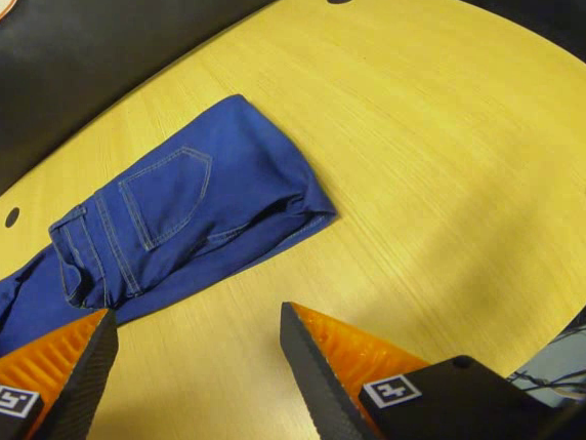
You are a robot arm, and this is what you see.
<question>How far off is pixel (297, 240) from whoever took this picture? A rough figure will do. Spell it out.</question>
<answer>Thirty-two centimetres.</answer>
<question>Can you tell how much farther the camera is from pixel (83, 125) than from the jeans @ (173, 215)? A rough figure will do. Spell it out.</question>
<answer>Twenty-two centimetres.</answer>
<question>For this image, determine the depth of pixel (117, 283). A rough figure will do. Spell it out.</question>
<answer>Thirty-five centimetres.</answer>
<question>Pixel (184, 246): less than 70 centimetres from camera? True or false?</question>
<answer>True.</answer>
<question>How far is the jeans @ (173, 215) to pixel (425, 282)? A rough figure will do. Spell it out.</question>
<answer>Twenty-eight centimetres.</answer>
<question>Determine the additional camera distance of pixel (198, 154) over pixel (425, 282). A rough figure will do. Spell it out.</question>
<answer>Eleven centimetres.</answer>
<question>Based on this photo, what's the distance between pixel (83, 125) and pixel (26, 126)? A rough figure will do. Spell it out.</question>
<answer>Thirteen centimetres.</answer>
